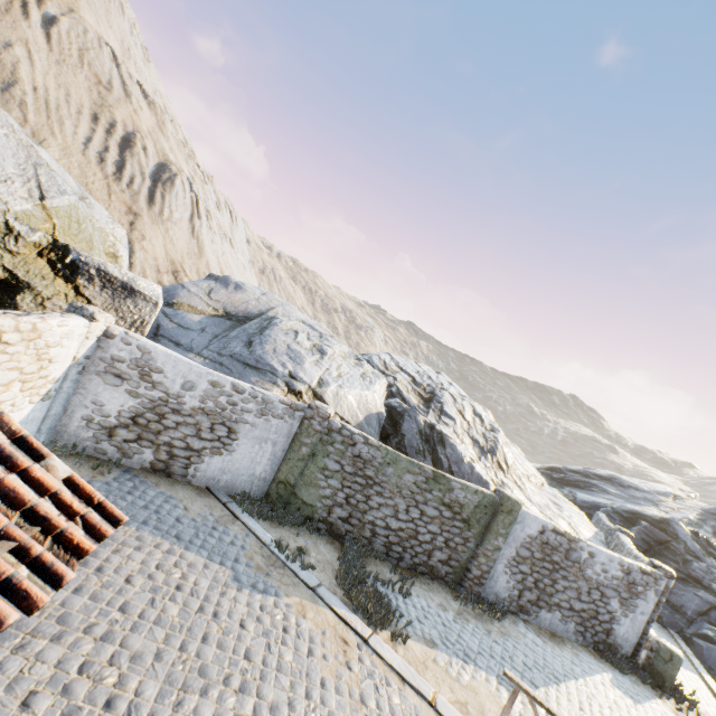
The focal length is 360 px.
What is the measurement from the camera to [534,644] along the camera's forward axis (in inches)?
384

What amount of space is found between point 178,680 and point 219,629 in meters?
1.03

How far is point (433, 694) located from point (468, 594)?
4.22m

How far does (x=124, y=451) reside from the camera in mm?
8781

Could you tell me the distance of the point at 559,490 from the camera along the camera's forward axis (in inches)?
1079

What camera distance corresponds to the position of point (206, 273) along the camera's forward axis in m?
32.7

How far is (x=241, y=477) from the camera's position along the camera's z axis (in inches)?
387

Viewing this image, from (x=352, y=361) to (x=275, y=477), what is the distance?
6.49m

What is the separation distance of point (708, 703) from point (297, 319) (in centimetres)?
1969

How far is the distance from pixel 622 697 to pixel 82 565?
1310 centimetres

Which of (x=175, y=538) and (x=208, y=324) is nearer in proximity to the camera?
(x=175, y=538)

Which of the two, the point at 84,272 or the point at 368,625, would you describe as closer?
the point at 368,625

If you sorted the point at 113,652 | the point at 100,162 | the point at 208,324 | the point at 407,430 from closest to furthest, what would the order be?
the point at 113,652, the point at 208,324, the point at 407,430, the point at 100,162

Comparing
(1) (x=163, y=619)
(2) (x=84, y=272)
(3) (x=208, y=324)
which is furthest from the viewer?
(3) (x=208, y=324)

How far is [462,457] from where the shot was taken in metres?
13.3

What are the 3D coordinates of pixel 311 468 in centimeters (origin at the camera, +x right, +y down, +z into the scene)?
(-131, 311, 1010)

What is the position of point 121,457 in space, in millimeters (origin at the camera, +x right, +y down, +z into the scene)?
(-5726, 2396, 8664)

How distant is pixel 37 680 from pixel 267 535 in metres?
4.94

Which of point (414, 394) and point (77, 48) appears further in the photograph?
point (77, 48)

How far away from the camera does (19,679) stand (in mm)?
3988

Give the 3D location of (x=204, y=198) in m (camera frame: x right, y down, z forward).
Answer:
(-17.36, -17.99, 40.41)

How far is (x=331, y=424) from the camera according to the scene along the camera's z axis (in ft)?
33.2

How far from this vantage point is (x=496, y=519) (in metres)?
10.6
